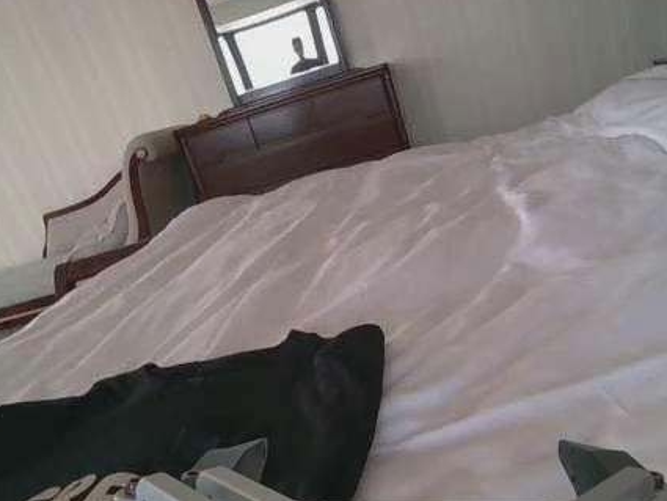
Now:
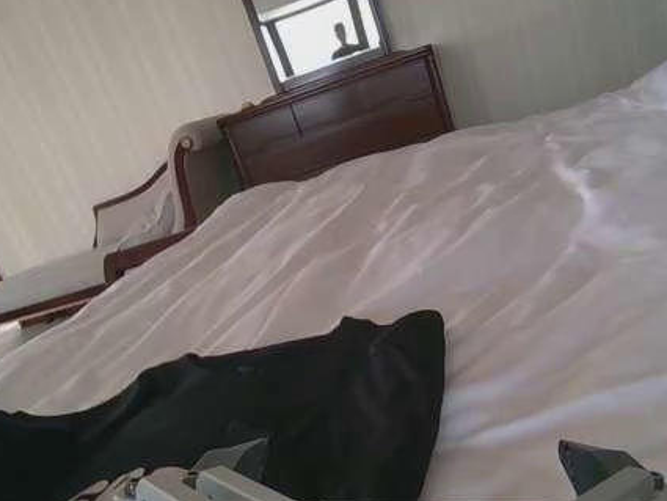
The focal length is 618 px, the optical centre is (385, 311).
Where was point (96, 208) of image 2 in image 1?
[46, 216]
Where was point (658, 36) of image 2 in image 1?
[604, 62]
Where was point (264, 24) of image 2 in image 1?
[222, 36]
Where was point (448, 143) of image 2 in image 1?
[399, 162]
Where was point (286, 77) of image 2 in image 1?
[244, 90]
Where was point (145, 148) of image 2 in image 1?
[98, 157]
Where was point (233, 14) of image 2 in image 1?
[190, 25]
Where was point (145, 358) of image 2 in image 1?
[96, 370]
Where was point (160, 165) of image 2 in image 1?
[114, 175]
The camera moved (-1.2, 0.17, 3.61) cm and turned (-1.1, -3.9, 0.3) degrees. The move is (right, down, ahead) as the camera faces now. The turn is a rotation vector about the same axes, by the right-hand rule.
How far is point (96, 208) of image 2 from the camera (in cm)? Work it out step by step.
In image 1: (46, 216)
Lens distortion: small
Without the rotation = (46, 216) rotated by (1.1, 3.9, -0.3) degrees = (97, 209)
Disparity in x = 97 - 96 = 1 px, too small to triangulate
Estimated depth ≈ 390.2 cm
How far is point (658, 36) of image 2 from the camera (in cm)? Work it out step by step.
In image 1: (604, 62)
Lens distortion: small
Without the rotation = (604, 62) rotated by (1.1, 3.9, -0.3) degrees = (653, 40)
Disparity in x = 653 - 658 = -5 px, too small to triangulate
Estimated depth ≈ 322.9 cm
